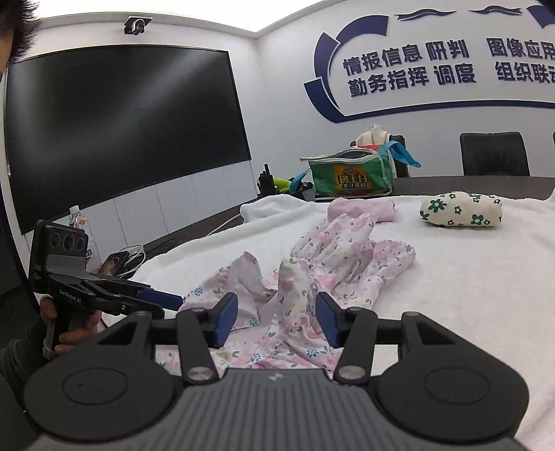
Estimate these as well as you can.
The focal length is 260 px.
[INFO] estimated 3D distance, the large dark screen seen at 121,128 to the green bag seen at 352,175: 1.93 meters
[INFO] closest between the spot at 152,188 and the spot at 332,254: the spot at 332,254
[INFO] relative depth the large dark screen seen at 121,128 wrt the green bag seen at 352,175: 0.94 meters
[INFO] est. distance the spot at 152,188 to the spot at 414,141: 2.54 meters
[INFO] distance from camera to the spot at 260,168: 2.96 meters
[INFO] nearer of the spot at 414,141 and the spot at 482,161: the spot at 482,161
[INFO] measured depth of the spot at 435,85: 1.87 meters
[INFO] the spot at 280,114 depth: 3.06 meters
